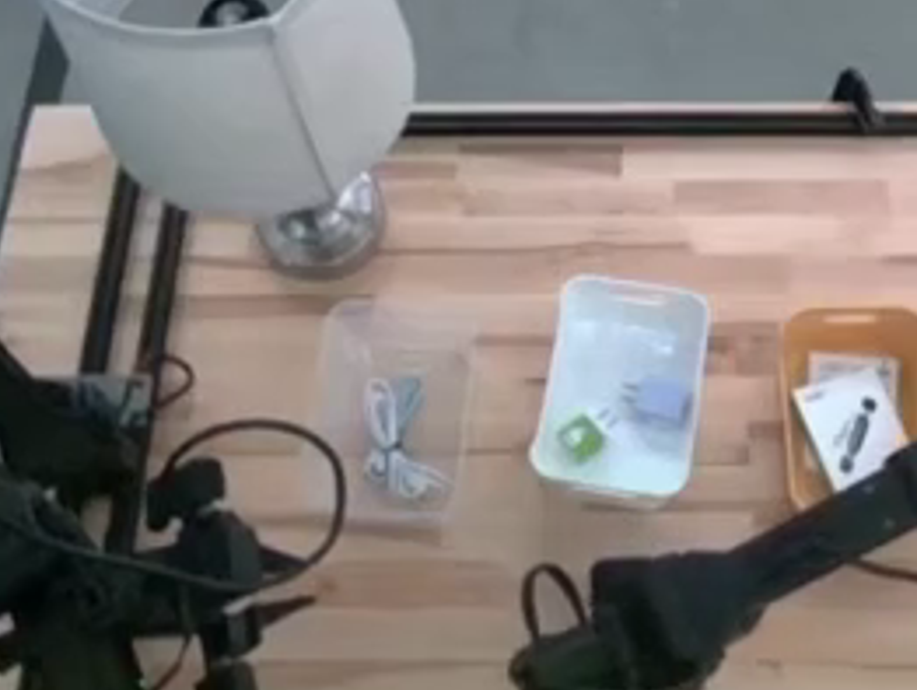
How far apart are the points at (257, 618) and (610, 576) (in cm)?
28.7
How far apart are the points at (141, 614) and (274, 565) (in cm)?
11.8
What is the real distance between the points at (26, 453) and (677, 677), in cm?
53.3
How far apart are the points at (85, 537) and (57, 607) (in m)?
0.044
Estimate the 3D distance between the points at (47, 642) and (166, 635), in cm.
9.7
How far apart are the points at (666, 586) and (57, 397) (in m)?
0.520
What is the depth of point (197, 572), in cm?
73.4
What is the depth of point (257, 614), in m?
0.776
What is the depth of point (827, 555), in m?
0.692
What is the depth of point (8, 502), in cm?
65.3
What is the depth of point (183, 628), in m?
0.756
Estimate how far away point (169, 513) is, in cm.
81.5
